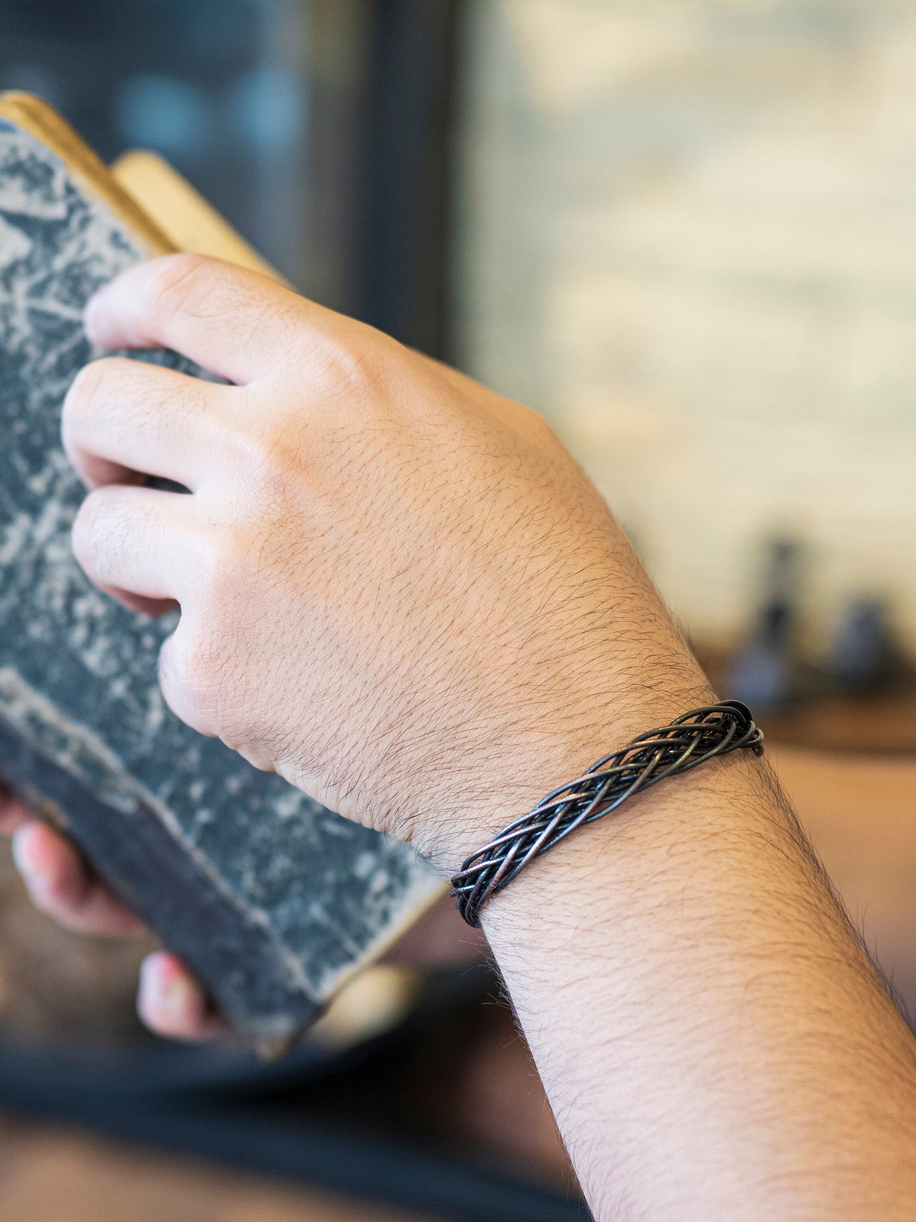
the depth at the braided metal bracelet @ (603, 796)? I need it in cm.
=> Approximately 26 cm.
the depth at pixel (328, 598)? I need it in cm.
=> Approximately 28 cm.
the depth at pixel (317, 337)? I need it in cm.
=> Approximately 29 cm.
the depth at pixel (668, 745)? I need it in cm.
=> Approximately 27 cm.
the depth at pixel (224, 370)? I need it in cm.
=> Approximately 29 cm.
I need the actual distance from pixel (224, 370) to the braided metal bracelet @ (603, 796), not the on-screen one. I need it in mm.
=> 111 mm or so.
